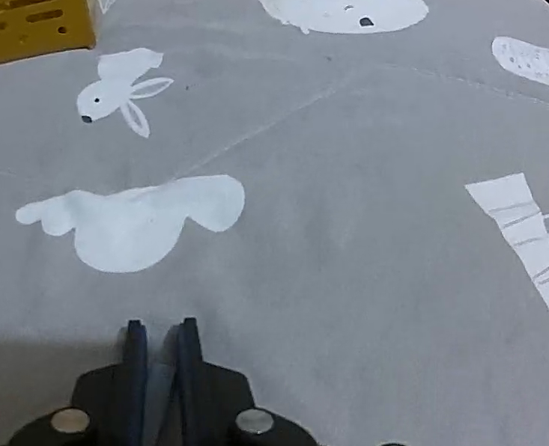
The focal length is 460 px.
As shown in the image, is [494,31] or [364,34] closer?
[364,34]

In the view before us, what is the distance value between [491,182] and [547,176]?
0.035m

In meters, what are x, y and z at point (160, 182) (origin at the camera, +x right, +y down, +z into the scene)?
(-0.040, -0.014, 0.158)

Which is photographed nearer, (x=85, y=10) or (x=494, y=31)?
(x=85, y=10)

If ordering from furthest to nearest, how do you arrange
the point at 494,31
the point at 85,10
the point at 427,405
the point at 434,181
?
the point at 494,31 → the point at 85,10 → the point at 434,181 → the point at 427,405

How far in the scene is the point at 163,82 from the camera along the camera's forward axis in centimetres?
19.4

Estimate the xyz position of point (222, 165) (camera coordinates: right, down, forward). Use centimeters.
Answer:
(-1.9, -2.1, 16.5)

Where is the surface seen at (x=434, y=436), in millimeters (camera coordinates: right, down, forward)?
(47, 57, 113)

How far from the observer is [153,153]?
16.7 centimetres

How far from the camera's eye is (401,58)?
8.84 inches

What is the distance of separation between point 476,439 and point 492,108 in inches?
6.16

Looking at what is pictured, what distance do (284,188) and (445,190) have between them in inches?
2.47

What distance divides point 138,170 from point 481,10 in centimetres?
27.5

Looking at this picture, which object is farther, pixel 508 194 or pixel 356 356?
pixel 508 194

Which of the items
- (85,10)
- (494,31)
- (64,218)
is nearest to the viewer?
(64,218)

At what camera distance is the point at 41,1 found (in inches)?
7.43

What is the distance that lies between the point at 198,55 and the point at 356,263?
12.8cm

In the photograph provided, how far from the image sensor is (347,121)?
18.7 cm

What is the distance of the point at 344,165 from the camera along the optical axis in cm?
17.1

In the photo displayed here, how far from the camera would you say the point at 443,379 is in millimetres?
123

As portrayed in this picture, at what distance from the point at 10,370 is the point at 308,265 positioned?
9.4cm

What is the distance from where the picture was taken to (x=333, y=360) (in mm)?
125

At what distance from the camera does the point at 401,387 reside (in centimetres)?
12.1
